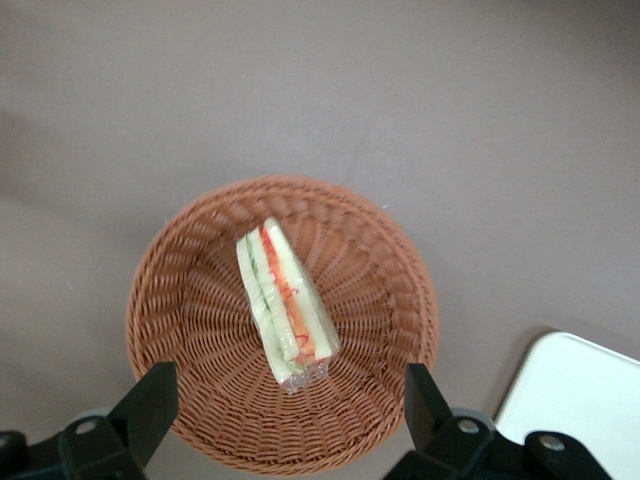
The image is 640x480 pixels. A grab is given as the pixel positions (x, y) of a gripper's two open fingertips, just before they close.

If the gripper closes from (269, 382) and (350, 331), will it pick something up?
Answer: Yes

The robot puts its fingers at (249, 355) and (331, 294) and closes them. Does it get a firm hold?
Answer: Yes

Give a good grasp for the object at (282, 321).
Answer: [[240, 339], [333, 291]]

